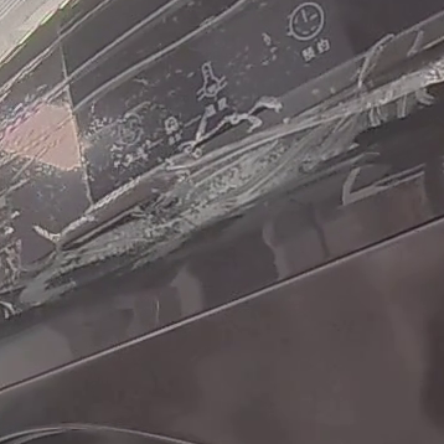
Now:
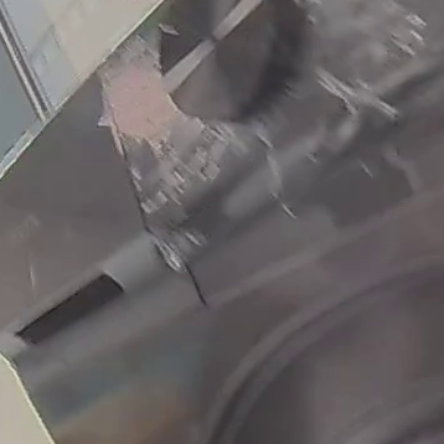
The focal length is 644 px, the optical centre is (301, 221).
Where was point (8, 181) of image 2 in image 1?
out of view
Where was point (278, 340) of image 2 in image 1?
out of view
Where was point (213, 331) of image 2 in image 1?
out of view
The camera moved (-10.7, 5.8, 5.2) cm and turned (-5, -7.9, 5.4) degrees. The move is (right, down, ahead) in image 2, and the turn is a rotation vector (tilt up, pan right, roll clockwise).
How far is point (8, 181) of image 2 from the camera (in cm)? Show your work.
Match in image 1: out of view, so can't triangulate
Depth by eye ≈ 35.4 cm
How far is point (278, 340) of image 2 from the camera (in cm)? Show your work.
Match in image 1: out of view, so can't triangulate
Depth by eye ≈ 26.8 cm
